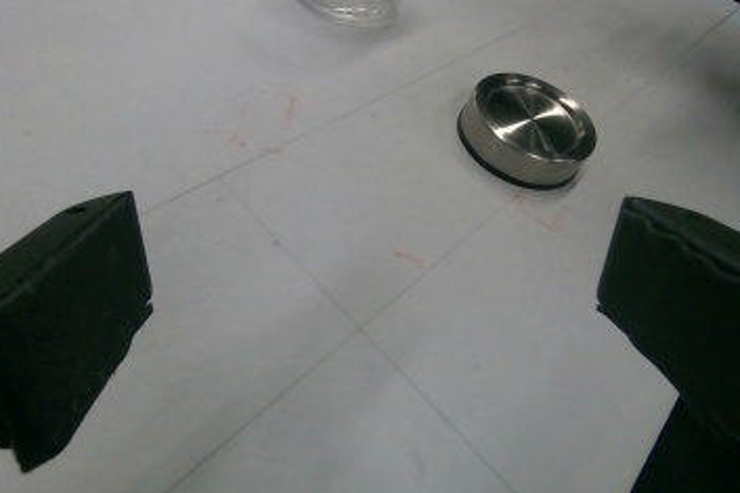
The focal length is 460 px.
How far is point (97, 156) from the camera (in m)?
0.196
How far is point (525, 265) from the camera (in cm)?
21.2
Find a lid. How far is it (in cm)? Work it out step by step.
Location: (529, 126)
Endpoints: (472, 96), (579, 165)
Apparent size = sqrt((579 - 472)^2 + (165 - 96)^2) = 127 px
Actual size: about 6.7 cm
Depth = focal length * actual size / apparent size = 460 * 6.7 / 127 = 24.3 cm
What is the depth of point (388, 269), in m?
0.195
